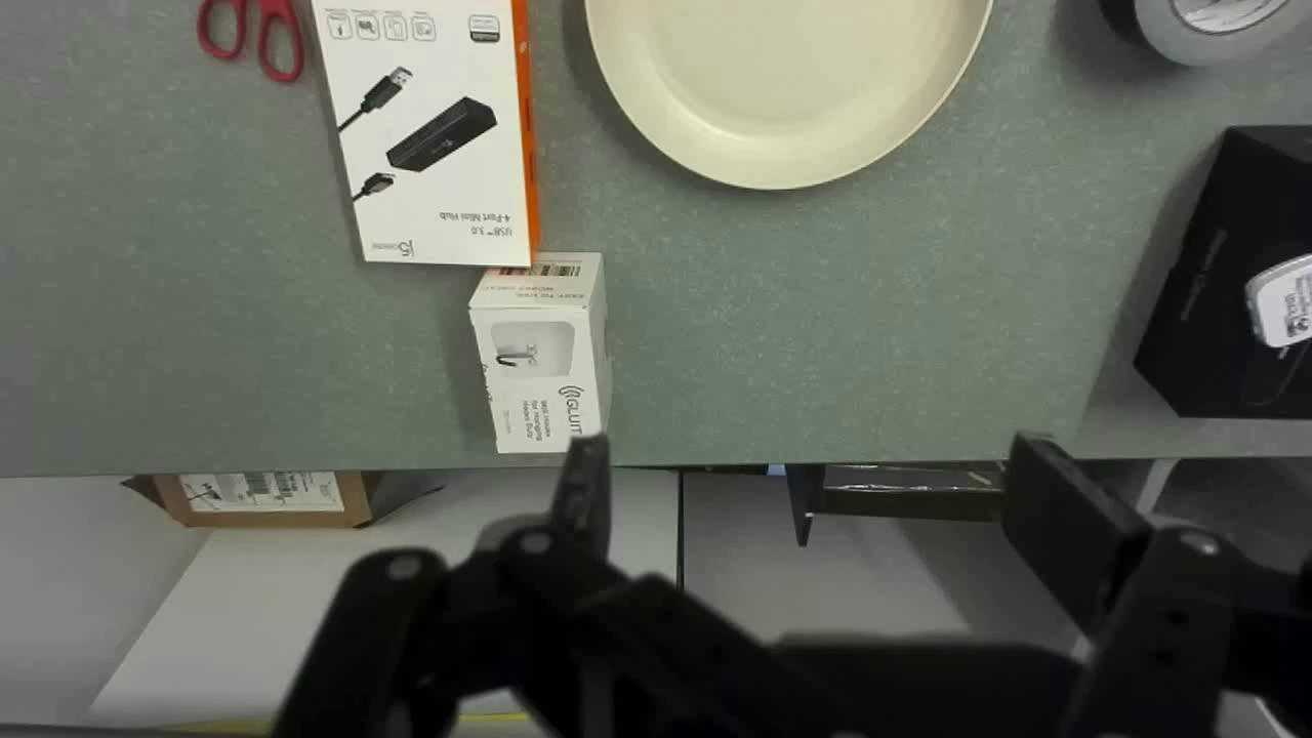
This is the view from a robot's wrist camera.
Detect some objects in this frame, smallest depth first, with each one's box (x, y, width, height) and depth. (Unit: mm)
- white orange box: [312, 0, 226, 266]; 498 mm
- black box: [386, 97, 111, 75]; 504 mm
- beige plate: [586, 0, 406, 190]; 527 mm
- small white box: [469, 253, 143, 200]; 536 mm
- black box: [1135, 126, 177, 292]; 574 mm
- brown cardboard box: [124, 471, 316, 57]; 985 mm

